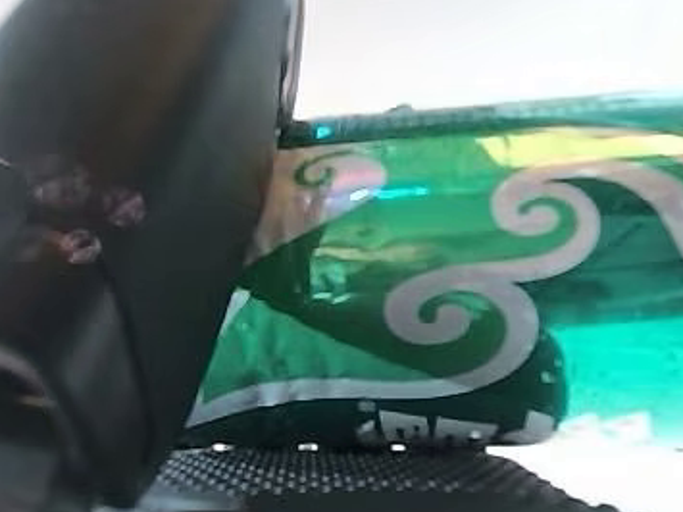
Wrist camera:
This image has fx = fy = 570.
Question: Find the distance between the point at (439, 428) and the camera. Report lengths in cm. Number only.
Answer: 8.1

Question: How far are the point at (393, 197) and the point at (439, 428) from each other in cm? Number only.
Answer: 3.2

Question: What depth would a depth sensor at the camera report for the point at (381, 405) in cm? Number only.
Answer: 7.9

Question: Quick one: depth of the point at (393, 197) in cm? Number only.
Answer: 7.6

